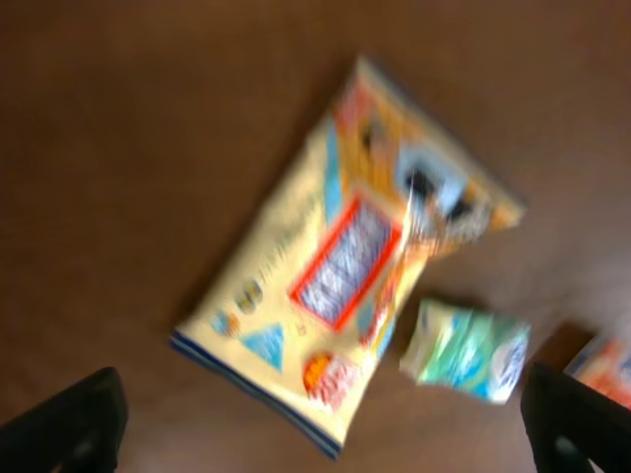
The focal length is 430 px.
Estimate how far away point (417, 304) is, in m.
0.311
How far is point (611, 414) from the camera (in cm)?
6.9
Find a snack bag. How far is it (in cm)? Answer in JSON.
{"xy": [607, 367], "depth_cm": 31.4}
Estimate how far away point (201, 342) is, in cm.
29.1
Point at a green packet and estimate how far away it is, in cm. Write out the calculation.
Position in the image: (467, 348)
Opposite edges: (412, 338), (521, 366)
Apparent size = √((521 - 412)² + (366 - 338)²) = 113 px
True size ≈ 7.6 cm
Depth = focal length × true size / apparent size = 430 × 7.6 / 113 = 28.9 cm
